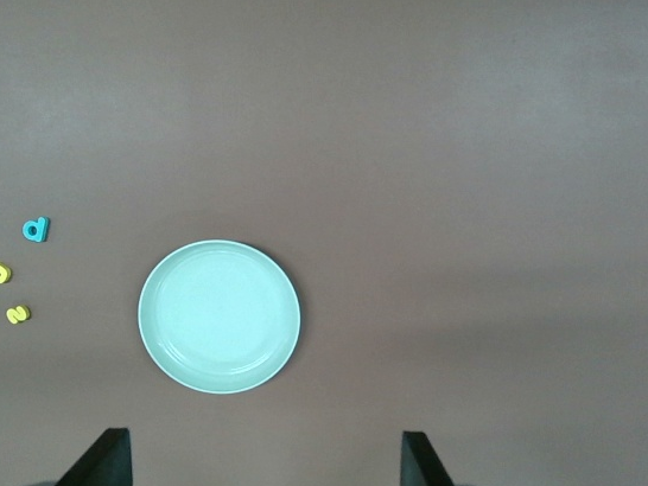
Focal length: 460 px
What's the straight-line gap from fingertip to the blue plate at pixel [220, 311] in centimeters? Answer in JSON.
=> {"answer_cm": 42.9}
